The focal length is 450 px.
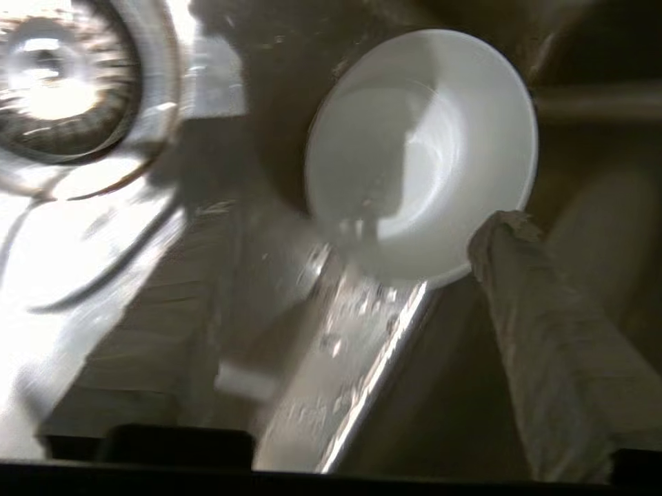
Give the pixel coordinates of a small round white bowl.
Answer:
(420, 151)

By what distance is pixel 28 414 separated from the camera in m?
0.256

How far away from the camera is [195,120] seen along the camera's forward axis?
255 millimetres

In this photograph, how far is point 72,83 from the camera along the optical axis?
8.82 inches

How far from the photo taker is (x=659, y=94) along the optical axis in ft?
0.752
